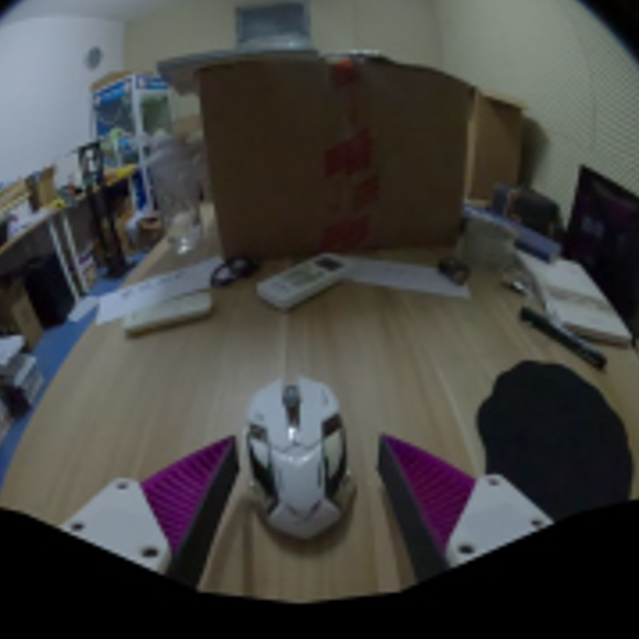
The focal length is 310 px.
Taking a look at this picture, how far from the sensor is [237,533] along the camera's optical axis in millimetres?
160

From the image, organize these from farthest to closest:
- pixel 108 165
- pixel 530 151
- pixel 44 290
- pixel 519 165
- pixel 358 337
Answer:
pixel 108 165
pixel 519 165
pixel 530 151
pixel 44 290
pixel 358 337

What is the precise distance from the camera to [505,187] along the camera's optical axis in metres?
1.48

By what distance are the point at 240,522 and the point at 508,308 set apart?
0.38 m

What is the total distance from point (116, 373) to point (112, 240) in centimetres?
242.3

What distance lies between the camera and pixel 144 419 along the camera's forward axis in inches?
9.16

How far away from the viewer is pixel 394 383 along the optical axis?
0.875 feet

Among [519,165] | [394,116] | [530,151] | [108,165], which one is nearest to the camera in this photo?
[394,116]

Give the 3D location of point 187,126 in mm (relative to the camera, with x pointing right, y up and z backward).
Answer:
(-1280, 1928, -2462)

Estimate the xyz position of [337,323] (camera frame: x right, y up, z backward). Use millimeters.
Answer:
(20, -4, -342)

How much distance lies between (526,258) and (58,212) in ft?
8.21

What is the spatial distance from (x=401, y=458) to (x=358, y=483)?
0.08 m

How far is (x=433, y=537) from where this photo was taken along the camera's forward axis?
0.233 ft

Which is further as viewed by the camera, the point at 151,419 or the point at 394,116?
the point at 394,116

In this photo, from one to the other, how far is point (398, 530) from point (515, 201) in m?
1.81

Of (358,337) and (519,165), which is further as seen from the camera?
(519,165)

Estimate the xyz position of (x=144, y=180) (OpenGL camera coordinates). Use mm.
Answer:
(-1740, 1415, -2557)

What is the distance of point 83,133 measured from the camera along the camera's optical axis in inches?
80.01

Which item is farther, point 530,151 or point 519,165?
point 519,165

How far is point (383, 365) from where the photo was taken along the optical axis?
0.28 m

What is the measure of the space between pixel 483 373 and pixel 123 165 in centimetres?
345.5

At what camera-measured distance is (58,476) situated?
0.17m

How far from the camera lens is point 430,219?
0.48 metres
